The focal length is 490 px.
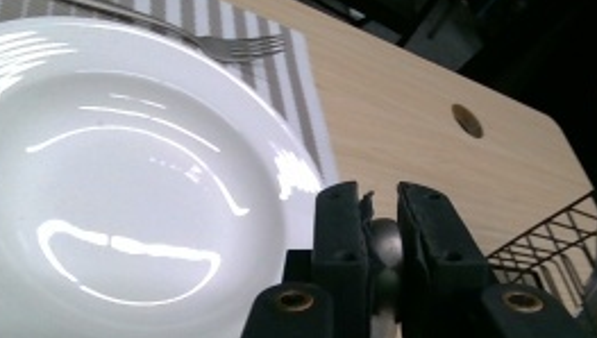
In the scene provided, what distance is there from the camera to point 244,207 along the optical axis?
29.4 cm

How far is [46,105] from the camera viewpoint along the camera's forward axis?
0.258 metres

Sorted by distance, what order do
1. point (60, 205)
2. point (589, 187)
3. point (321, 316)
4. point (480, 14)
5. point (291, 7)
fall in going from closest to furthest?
point (321, 316), point (60, 205), point (291, 7), point (589, 187), point (480, 14)

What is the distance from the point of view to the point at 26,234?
0.746 feet

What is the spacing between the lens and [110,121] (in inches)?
11.14

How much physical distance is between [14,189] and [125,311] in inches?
2.98

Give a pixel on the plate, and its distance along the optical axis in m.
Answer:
(85, 191), 0.255 m

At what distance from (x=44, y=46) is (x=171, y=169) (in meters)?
0.087

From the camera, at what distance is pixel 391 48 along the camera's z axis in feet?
1.805

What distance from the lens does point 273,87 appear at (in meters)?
0.395

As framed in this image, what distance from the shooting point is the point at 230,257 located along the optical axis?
273 mm

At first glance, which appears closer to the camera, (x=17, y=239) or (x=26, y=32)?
(x=17, y=239)

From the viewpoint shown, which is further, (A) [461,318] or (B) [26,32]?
(B) [26,32]

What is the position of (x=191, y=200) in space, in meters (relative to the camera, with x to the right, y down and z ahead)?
(-0.060, 0.018, 0.285)

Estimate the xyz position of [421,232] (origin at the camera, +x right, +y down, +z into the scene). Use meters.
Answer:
(0.022, 0.012, 0.087)

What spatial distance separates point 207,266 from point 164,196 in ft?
0.152

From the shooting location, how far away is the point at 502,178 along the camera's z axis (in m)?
0.520

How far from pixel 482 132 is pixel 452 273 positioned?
0.520 m
